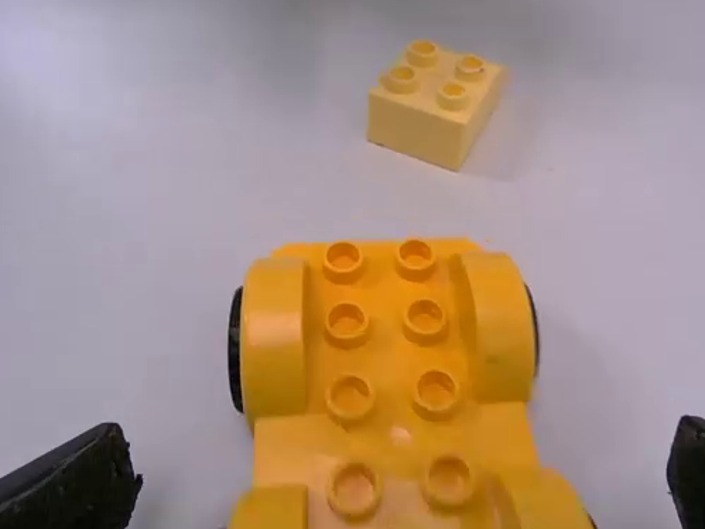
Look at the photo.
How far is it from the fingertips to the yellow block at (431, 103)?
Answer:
About 108 mm
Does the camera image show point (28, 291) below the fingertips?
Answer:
No
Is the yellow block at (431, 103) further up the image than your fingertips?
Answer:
Yes
